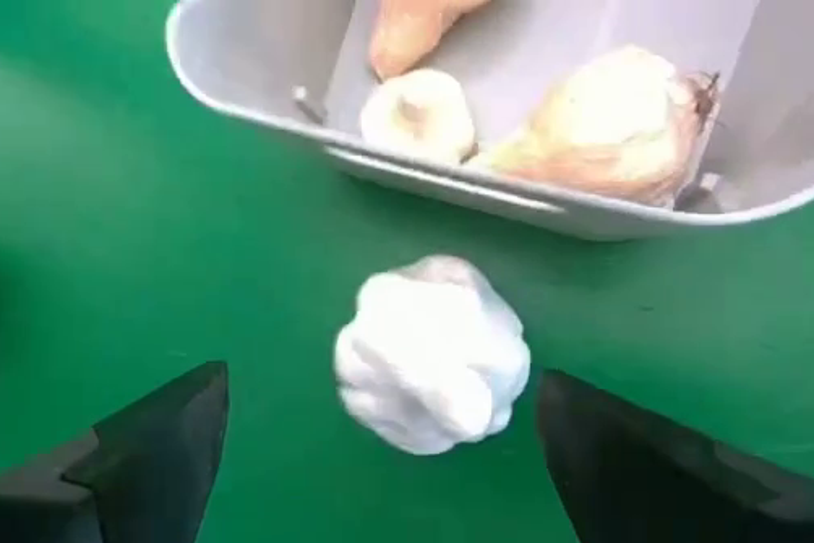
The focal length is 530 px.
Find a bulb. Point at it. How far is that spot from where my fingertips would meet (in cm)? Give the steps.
Where the fingertips would meet: at (388, 385), depth ≈ 10.9 cm
Bulb: at (433, 355), depth ≈ 13.6 cm
Ahead = object depth - fingertip depth = 13.6 - 10.9 = 2.7 cm
Right of the fingertips ≈ 1.4 cm
Down from the fingertips ≈ -0.3 cm
Total distance = √(ahead² + right² + down²) = √(2.7² + 1.4² + (-0.3)²) = 3.1 cm
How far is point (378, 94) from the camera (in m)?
0.166
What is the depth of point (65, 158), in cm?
24.1
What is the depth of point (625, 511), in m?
0.078
